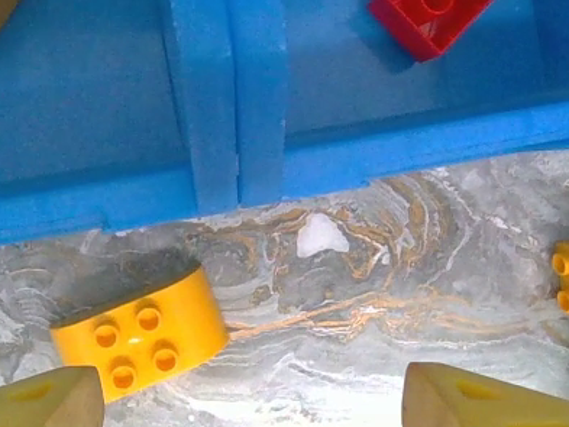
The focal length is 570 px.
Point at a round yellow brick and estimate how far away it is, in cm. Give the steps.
Pixel: (138, 332)
Edges: (127, 302), (158, 381)
Apparent span = √((158 - 127)² + (381 - 302)²) = 85 px
True span ≈ 3.1 cm
Distance = focal length · true span / apparent span = 570 · 3.1 / 85 = 20.8 cm
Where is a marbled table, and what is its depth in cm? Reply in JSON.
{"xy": [352, 298], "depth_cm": 23.3}
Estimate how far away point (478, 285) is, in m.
0.239
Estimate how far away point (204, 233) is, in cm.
22.6
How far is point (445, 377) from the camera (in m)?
0.082
